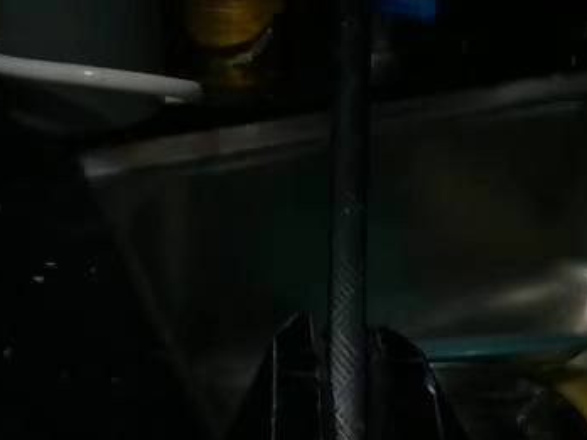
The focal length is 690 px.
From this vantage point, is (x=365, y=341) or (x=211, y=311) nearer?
(x=365, y=341)

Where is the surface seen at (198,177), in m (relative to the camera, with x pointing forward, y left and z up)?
(0.462, 0.063, 0.028)

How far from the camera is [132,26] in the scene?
0.425 m

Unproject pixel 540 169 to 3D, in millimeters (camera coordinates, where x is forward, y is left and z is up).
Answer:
(583, -206, 42)

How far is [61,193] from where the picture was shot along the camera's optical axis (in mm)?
363

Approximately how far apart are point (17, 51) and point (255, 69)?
0.604 ft

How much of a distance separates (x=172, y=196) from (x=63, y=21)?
12.3 centimetres

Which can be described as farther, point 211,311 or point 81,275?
point 211,311

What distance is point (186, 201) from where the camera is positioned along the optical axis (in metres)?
0.454

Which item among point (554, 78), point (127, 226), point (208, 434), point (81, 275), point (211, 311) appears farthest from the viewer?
point (554, 78)

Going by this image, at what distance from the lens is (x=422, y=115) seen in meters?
0.534

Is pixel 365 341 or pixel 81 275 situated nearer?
pixel 365 341

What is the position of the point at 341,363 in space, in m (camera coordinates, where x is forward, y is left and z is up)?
(0.089, -0.006, -0.018)

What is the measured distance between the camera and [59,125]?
1.402 feet

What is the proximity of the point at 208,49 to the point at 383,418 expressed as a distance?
1.543ft

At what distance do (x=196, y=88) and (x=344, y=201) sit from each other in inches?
13.62

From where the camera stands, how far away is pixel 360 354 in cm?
9.0

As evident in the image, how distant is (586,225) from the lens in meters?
0.616

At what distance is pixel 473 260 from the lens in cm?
59.2

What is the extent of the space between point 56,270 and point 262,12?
11.72 inches

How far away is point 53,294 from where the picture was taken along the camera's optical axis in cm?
27.8

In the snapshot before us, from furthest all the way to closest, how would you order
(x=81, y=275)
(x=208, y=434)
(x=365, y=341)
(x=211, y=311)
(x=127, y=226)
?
(x=211, y=311) > (x=127, y=226) > (x=81, y=275) > (x=208, y=434) > (x=365, y=341)

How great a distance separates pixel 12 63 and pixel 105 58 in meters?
0.054
